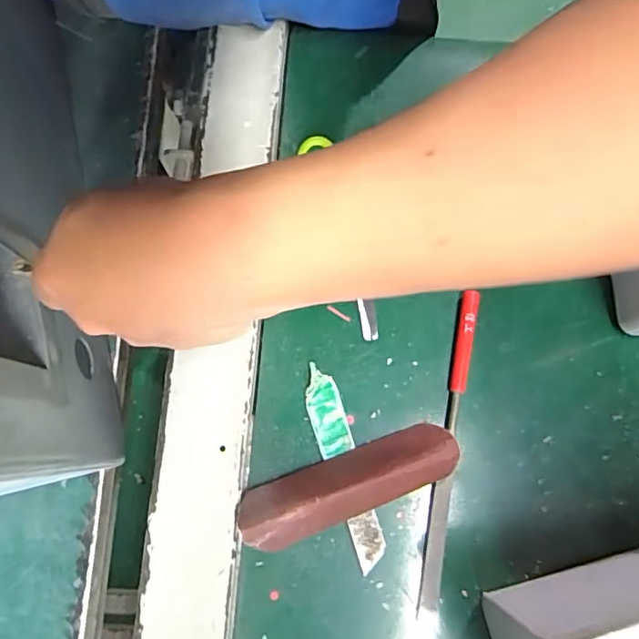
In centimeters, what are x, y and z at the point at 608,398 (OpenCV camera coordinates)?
(16.9, 4.6, 31.7)

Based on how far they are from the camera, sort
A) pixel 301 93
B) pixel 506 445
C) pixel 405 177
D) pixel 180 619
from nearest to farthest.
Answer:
pixel 405 177 → pixel 180 619 → pixel 506 445 → pixel 301 93

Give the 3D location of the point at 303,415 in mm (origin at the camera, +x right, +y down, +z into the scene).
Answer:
(-9, 55, 311)

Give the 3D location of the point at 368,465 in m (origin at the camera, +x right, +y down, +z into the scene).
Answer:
(0.025, 0.075, 0.280)

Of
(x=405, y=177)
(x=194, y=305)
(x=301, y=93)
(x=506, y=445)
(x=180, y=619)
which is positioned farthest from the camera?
(x=301, y=93)

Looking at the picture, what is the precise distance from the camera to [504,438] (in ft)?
1.033

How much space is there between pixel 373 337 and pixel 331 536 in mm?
114

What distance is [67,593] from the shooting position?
11.78 inches

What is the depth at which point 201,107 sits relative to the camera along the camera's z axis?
1.130ft

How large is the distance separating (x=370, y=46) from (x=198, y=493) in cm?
30.7

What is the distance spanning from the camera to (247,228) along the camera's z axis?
143mm

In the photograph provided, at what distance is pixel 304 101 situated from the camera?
0.352 metres

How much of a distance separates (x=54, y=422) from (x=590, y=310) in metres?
0.298

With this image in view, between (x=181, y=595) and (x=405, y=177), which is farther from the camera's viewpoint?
(x=181, y=595)

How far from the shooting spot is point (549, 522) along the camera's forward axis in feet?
0.992

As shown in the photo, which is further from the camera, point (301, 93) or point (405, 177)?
point (301, 93)

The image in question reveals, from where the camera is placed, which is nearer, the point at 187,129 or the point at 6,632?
the point at 6,632

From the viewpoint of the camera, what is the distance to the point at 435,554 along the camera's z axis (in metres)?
0.296

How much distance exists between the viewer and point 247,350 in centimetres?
31.3

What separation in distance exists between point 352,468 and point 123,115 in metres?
0.271

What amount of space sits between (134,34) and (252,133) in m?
0.118

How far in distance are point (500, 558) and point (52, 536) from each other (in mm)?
250

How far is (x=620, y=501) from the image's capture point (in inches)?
11.98
